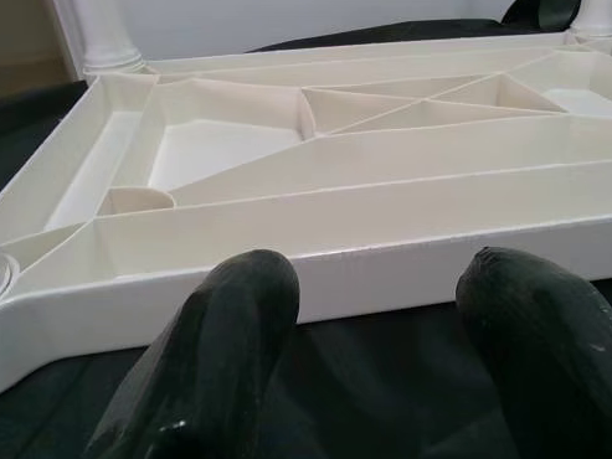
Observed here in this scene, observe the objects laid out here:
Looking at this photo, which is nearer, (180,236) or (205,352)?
(205,352)

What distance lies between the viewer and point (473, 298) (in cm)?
9.1

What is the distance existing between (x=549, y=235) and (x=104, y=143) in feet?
0.895

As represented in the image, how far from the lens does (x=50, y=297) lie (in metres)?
0.172

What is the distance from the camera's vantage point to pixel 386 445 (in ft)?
0.507

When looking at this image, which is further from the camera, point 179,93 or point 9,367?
point 179,93

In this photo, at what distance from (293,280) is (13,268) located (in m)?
0.131

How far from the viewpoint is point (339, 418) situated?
16.5 cm

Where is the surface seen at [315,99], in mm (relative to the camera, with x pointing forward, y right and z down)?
(328, 7, -82)

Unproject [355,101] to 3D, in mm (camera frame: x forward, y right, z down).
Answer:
(325, 32, -81)

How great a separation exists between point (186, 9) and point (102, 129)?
0.228 m

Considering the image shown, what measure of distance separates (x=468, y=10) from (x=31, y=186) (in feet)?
1.895

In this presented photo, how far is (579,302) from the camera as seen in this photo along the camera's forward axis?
6.8 centimetres

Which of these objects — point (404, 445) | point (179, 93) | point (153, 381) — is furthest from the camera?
point (179, 93)

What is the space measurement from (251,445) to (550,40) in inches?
17.00

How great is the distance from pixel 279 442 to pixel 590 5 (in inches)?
15.72

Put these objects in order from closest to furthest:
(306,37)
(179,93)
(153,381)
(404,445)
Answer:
1. (153,381)
2. (404,445)
3. (179,93)
4. (306,37)

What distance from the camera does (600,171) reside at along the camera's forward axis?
0.198m

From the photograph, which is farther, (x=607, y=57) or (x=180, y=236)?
(x=607, y=57)

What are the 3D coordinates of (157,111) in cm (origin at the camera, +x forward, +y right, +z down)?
(36.6, -10.4, -8.3)

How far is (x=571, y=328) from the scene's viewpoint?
6.5 cm

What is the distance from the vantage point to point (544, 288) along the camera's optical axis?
72mm

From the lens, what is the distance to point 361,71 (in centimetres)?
38.0
